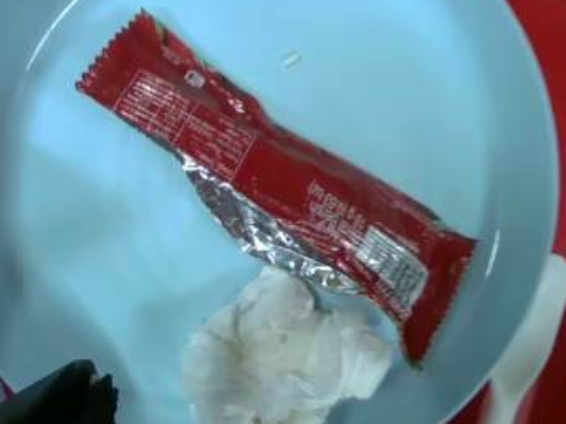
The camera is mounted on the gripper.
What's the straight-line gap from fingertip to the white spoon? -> 13 cm.
